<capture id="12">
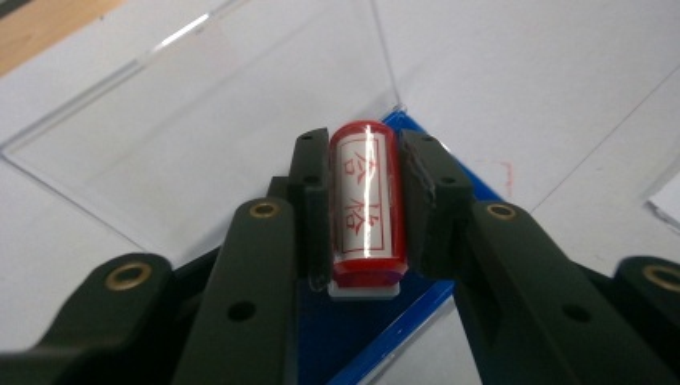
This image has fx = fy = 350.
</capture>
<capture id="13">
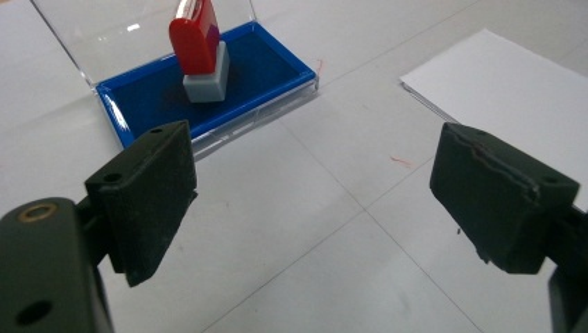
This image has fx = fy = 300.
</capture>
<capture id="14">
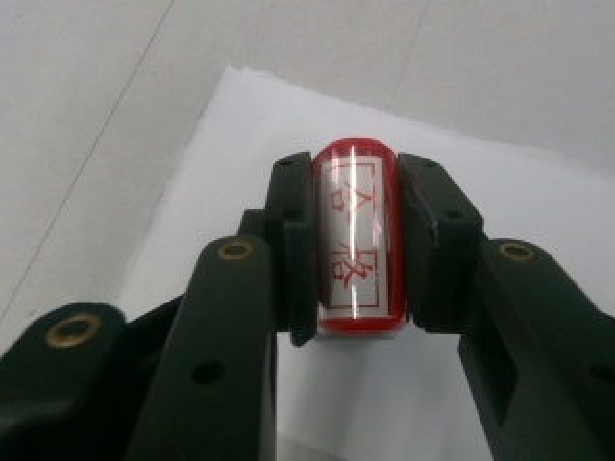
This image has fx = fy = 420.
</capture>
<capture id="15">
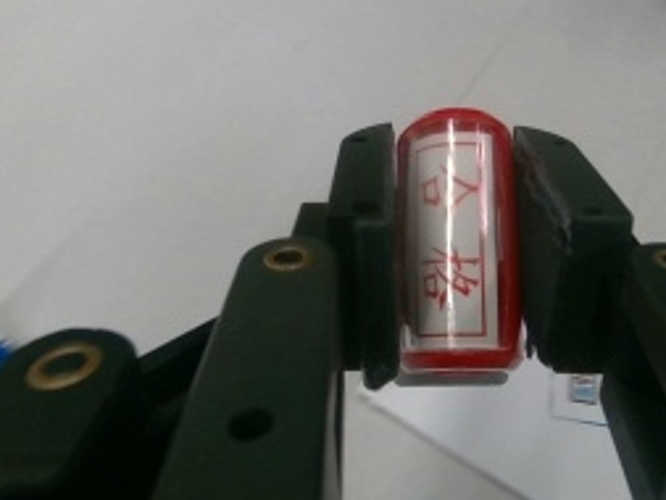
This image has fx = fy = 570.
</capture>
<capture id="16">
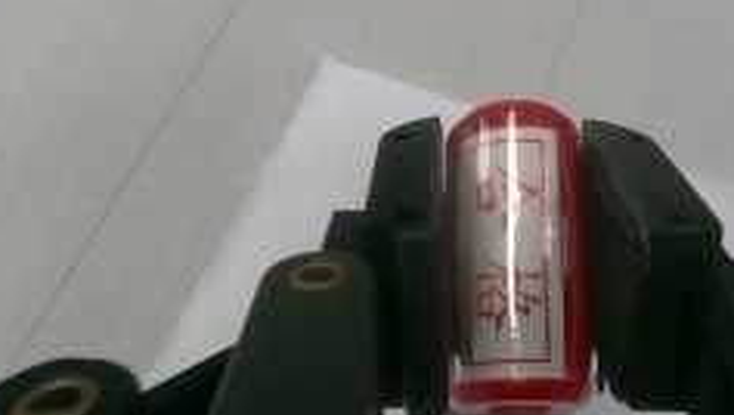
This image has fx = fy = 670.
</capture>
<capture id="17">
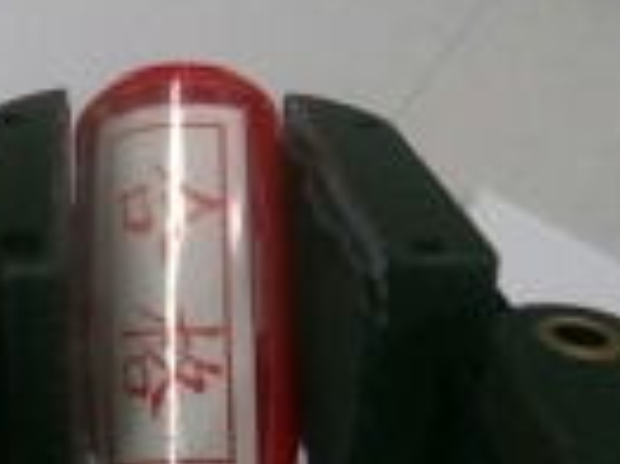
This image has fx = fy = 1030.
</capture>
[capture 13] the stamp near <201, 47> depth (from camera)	17.1 centimetres.
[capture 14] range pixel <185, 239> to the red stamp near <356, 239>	6.2 centimetres.
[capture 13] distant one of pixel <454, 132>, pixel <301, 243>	Pixel <301, 243>.
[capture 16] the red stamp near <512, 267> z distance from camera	9.8 centimetres.
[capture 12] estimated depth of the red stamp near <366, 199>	10.2 centimetres.
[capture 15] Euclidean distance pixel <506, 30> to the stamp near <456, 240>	22.7 centimetres.
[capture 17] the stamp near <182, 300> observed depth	10.1 centimetres.
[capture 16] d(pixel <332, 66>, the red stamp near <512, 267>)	10.8 centimetres.
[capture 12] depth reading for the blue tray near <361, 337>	14.3 centimetres.
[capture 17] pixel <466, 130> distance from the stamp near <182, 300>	24.0 centimetres.
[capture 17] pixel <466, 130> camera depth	33.1 centimetres.
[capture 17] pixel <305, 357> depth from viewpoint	10.3 centimetres.
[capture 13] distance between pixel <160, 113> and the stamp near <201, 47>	5.5 centimetres.
